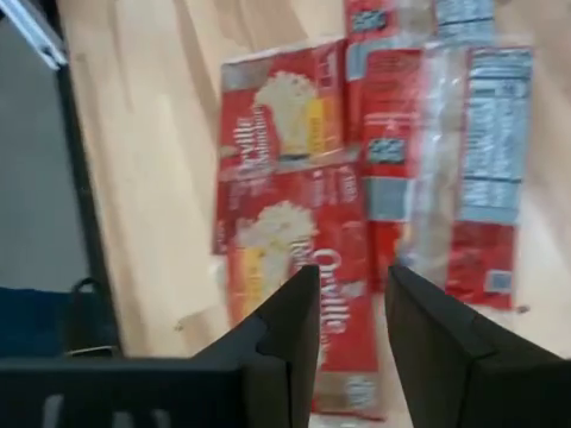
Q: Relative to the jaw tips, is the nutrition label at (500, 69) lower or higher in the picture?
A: higher
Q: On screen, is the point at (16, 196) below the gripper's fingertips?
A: no
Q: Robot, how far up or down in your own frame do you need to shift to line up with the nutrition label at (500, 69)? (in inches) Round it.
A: 2 up
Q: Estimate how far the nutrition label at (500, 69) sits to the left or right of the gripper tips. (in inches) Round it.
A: 4 right
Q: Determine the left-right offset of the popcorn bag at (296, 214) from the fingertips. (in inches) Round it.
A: 1 left
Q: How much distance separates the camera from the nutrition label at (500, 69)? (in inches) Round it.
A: 9
